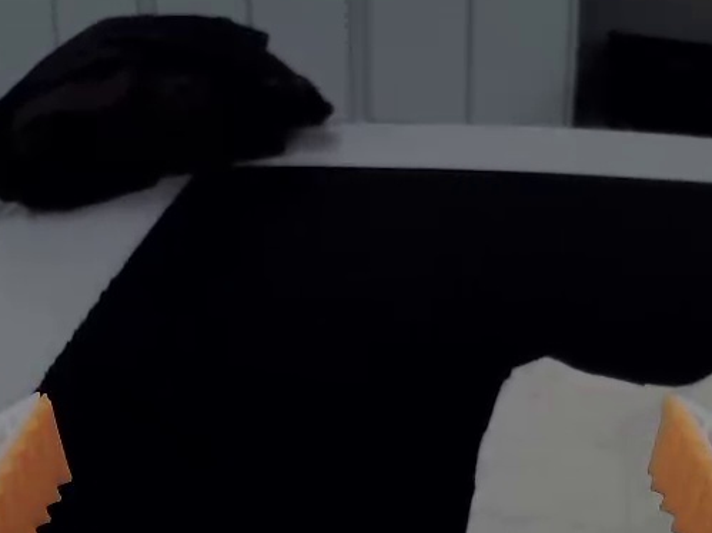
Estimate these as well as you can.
Check whether the distance from the camera to the point at column 570, row 49 exceeds 1 m.

Yes.

How far off is the point at column 22, row 244 from whoever took this picture?

About 0.73 m.

Who's farther from the camera here, the point at column 491, row 97 or the point at column 488, row 462?

The point at column 491, row 97.

whats closer to the camera the point at column 82, row 17 or the point at column 62, row 90

The point at column 62, row 90.

Between the point at column 22, row 244 and the point at column 491, row 97, how far is it?

About 2.88 m.

Find the distance between the point at column 453, row 63 and the camera.

About 3.30 m.

